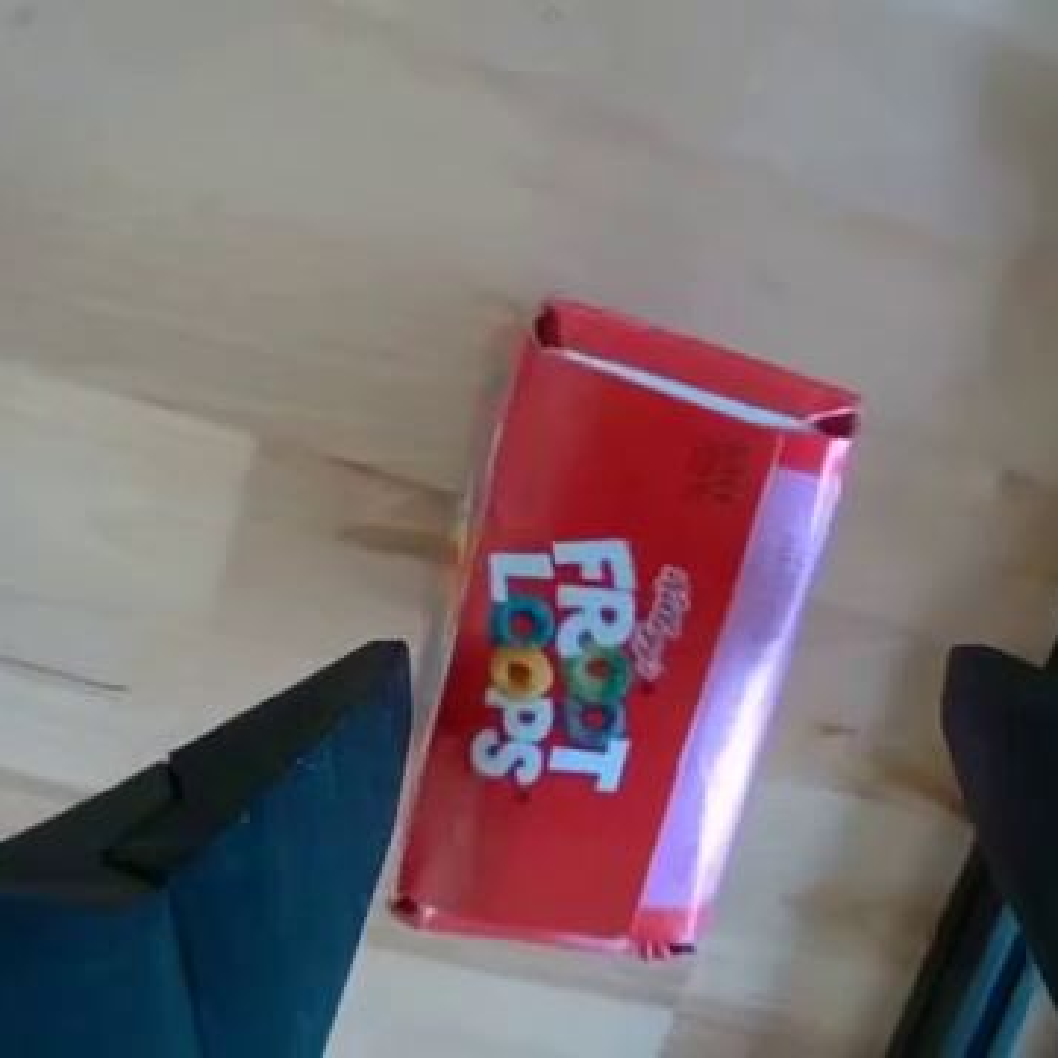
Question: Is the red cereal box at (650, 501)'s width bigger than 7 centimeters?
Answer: nope

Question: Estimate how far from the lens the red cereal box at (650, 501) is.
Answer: 10.4 centimeters

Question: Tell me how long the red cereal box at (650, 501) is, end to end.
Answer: 7.3 centimeters

